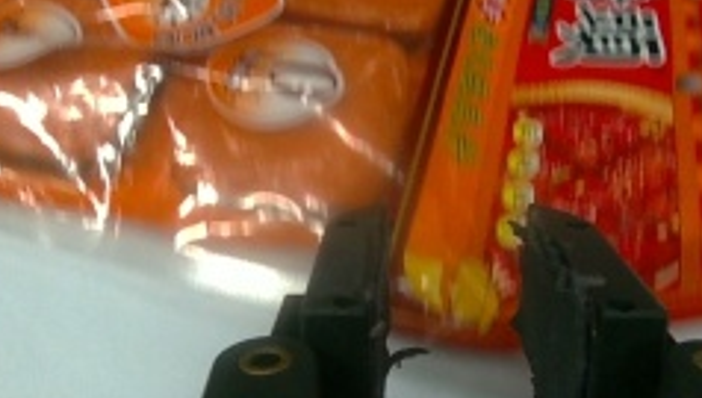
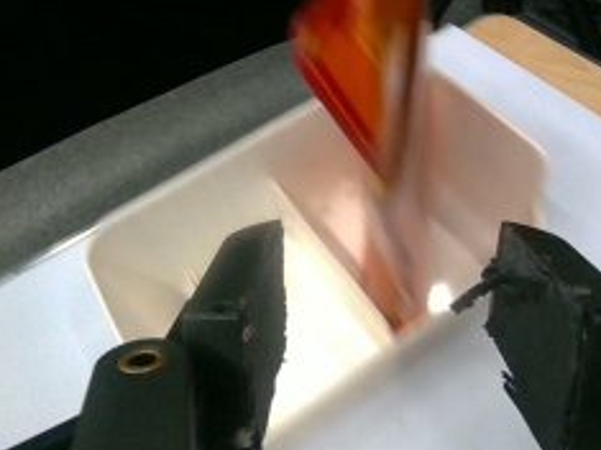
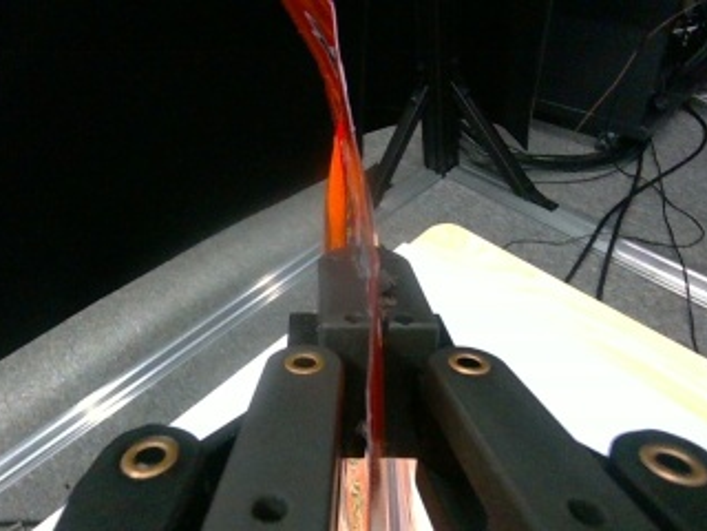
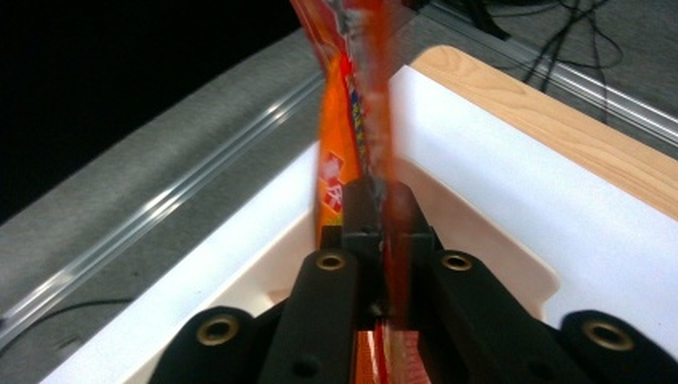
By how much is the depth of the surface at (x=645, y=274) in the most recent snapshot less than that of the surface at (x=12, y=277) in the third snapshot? 76.9 centimetres
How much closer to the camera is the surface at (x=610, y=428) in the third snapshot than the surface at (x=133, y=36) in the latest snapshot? 54.5 centimetres
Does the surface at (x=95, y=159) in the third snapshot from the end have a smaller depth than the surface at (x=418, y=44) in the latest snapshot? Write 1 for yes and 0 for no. 0
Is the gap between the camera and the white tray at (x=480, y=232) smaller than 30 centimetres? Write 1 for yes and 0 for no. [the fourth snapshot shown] 1
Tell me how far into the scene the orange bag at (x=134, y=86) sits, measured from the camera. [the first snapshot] 18.4 centimetres
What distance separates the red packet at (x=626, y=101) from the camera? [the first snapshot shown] 18.2 centimetres
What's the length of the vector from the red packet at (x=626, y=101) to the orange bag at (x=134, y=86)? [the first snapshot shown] 13.9 centimetres
